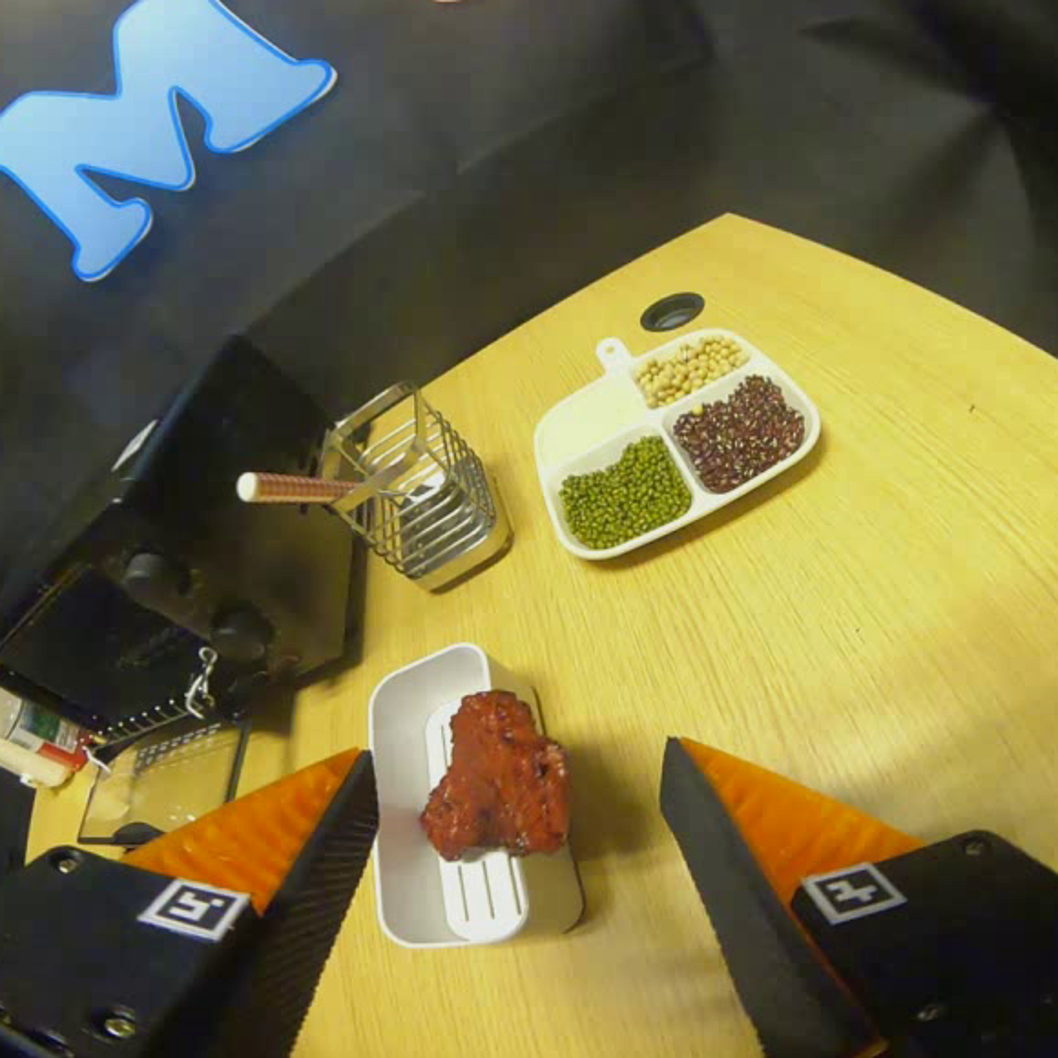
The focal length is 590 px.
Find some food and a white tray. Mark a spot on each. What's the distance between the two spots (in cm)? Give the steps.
Food: at (617, 502), depth: about 30.2 cm
White tray: at (601, 416), depth: about 35.0 cm
Gap across the image: about 6.0 cm
Depth gap = 35.0 - 30.2 = 4.8 cm
Distance = sqrt(gap across the image^2 + depth gap^2) = sqrt(6.0^2 + 4.8^2) = 7.7 cm
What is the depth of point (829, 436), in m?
0.267
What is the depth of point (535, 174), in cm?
46.1
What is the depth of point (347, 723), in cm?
32.7
